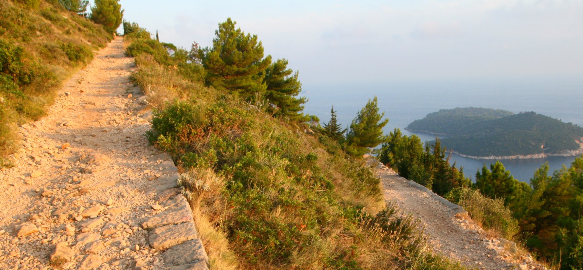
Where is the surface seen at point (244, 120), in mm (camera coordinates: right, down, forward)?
(-908, -287, 5754)

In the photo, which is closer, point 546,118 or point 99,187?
point 99,187

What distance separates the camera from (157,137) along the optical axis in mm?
5293

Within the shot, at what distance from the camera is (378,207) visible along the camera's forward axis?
8.57 meters

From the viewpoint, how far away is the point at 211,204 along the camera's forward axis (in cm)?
355

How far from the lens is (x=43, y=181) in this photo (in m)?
3.95

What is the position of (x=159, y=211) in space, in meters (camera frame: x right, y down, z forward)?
(-1.44, 0.83, 3.30)

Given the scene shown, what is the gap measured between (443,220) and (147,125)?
345 inches

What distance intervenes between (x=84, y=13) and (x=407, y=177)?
39.7 m

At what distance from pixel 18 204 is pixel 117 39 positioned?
3255 cm

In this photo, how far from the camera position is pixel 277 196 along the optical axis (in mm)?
3904

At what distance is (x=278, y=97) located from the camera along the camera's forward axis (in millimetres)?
20333

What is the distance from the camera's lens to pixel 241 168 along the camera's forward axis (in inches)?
170

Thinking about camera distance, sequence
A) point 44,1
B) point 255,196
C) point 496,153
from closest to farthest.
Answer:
point 255,196 → point 44,1 → point 496,153

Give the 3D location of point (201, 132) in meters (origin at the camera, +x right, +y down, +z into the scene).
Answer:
(-1.54, -0.05, 5.12)

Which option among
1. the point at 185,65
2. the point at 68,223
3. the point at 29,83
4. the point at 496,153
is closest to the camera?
the point at 68,223

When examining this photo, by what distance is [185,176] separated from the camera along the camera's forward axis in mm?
3754

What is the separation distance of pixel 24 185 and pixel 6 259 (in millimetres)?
1707

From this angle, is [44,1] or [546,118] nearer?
[44,1]

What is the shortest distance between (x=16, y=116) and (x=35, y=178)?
2310 mm

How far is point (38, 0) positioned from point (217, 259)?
24.2 metres

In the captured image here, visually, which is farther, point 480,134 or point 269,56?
point 480,134

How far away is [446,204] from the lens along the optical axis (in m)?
10.6
